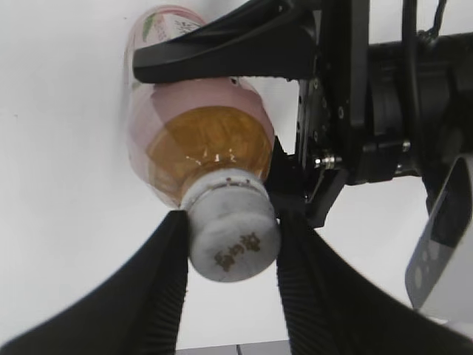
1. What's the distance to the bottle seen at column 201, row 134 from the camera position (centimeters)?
~13.7 cm
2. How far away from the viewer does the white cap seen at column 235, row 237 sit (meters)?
~0.107 m
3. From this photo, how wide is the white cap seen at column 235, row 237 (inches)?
~1.0 in
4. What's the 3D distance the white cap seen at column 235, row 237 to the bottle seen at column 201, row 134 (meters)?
~0.046 m
